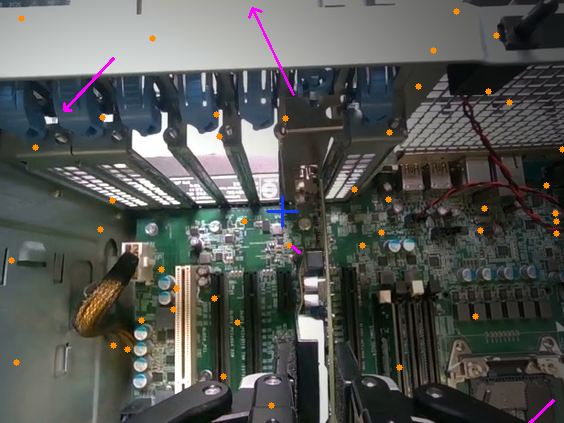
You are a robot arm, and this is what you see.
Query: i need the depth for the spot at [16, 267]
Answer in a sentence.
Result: In camera coordinates, the spot at [16, 267] has a depth of 140mm.
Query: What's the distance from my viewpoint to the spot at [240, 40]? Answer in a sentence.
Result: From where the picture was taken, the spot at [240, 40] is about 93mm away.
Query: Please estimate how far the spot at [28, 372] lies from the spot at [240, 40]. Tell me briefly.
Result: The spot at [28, 372] and the spot at [240, 40] are 151mm apart.
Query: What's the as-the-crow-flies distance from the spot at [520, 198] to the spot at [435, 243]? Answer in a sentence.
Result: The spot at [520, 198] and the spot at [435, 243] sit about 105mm from each other.
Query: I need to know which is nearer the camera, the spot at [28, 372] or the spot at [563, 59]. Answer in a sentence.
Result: Comparing the spot at [28, 372] and the spot at [563, 59], the smaller distance from the camera belongs to the spot at [563, 59].
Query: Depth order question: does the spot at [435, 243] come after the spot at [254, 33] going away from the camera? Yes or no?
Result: yes
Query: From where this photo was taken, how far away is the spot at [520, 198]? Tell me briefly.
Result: Measured from the camera, the spot at [520, 198] is 133mm away.
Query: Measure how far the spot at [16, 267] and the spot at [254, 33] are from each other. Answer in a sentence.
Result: Measured in 3D, the distance from the spot at [16, 267] to the spot at [254, 33] is 127mm.
